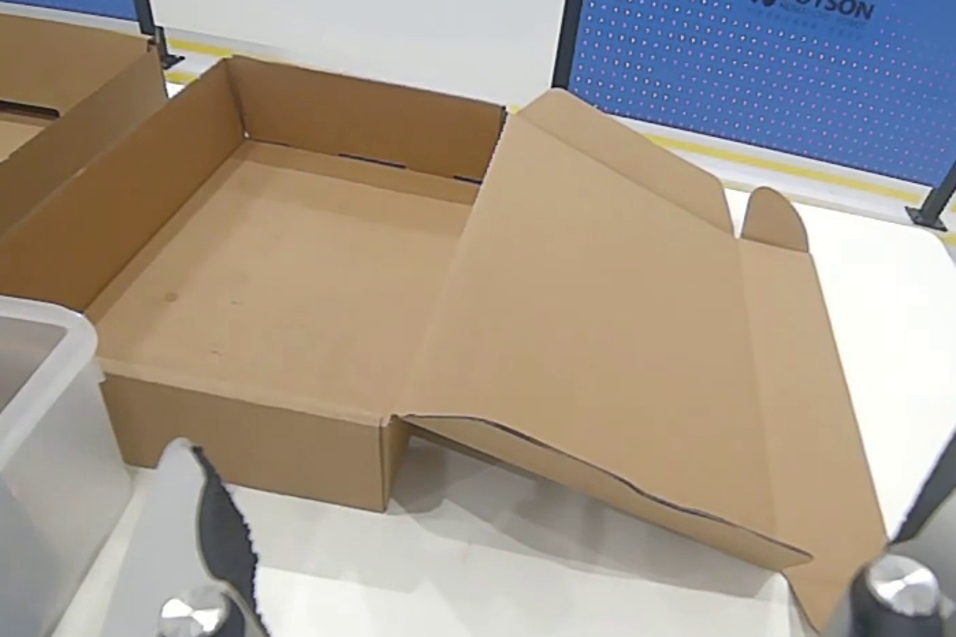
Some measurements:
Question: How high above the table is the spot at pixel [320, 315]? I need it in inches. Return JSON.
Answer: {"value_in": 0.0}

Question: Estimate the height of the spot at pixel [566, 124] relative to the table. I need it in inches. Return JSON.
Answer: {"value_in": 2.4}

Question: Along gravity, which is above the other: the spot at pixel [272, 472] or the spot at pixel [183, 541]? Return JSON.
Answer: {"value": "spot at pixel [183, 541]"}

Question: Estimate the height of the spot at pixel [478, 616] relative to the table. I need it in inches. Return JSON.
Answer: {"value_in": 0.0}

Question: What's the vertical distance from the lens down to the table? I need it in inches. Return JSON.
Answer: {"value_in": 10.9}

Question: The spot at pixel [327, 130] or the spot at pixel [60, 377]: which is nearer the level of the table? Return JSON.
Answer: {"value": "spot at pixel [327, 130]"}

